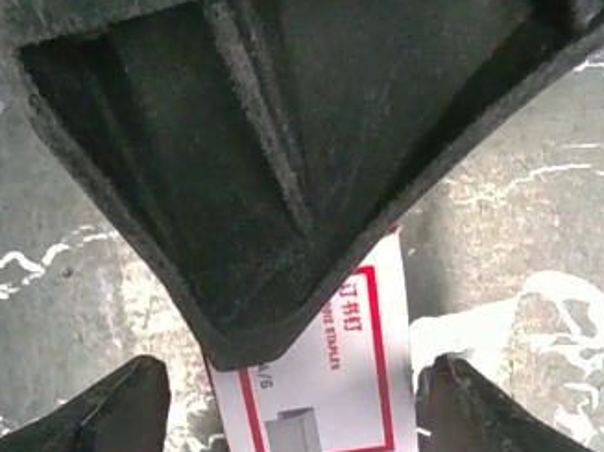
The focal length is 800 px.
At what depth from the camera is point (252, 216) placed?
114 millimetres

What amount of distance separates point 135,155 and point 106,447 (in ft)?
0.13

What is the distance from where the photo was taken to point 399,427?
0.547 ft

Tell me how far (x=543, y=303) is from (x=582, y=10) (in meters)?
0.10

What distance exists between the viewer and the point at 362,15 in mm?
96

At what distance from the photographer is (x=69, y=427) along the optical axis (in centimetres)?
10.5

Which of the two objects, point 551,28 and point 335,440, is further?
point 335,440

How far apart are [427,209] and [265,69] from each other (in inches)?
3.71

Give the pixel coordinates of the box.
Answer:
(329,401)

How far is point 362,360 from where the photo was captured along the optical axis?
6.39 inches

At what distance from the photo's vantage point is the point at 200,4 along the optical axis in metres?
0.09

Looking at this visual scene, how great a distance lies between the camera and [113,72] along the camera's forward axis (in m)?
0.10

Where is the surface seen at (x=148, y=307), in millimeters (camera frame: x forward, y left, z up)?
(188, 36, -19)

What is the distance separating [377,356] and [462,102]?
0.07m

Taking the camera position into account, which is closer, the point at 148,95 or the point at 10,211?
the point at 148,95

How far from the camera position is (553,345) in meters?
0.18

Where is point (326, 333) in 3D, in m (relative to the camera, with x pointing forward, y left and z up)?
(0.161, -0.005, -0.022)
